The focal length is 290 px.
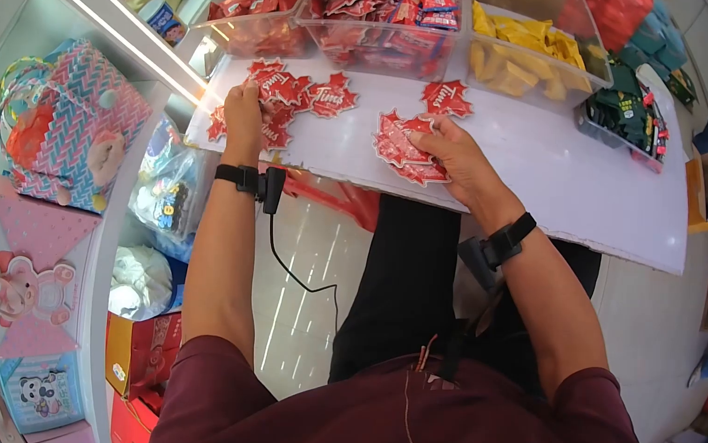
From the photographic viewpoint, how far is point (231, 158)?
1.176 ft

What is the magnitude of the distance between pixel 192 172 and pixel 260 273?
660 millimetres

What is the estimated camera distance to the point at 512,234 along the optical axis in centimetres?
29.3

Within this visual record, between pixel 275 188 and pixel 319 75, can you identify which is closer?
pixel 275 188

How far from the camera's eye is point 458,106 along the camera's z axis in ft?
1.401

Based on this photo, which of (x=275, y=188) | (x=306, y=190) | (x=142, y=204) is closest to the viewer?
(x=275, y=188)

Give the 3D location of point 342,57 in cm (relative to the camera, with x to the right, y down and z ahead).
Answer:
(-1.6, -27.8, 43.2)

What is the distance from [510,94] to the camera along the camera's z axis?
414mm

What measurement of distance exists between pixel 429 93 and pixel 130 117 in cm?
52.1

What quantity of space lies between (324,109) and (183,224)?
42.7 centimetres

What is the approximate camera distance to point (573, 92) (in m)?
0.345

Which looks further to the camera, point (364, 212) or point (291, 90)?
point (364, 212)

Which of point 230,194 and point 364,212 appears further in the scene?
point 364,212

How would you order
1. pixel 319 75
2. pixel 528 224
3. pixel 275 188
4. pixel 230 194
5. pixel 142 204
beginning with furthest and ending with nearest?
pixel 142 204, pixel 319 75, pixel 275 188, pixel 230 194, pixel 528 224

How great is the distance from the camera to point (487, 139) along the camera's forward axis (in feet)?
1.407

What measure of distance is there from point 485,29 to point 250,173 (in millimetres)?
429

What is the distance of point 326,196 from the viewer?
777 mm

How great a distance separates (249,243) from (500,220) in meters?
0.321

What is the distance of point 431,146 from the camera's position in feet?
1.135

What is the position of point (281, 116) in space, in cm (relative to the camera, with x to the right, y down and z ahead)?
(-12.8, -18.7, 47.6)

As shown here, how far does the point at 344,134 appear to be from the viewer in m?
0.463

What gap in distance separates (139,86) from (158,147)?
0.577ft

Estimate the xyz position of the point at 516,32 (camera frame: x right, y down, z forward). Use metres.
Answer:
(0.286, -0.314, 0.351)
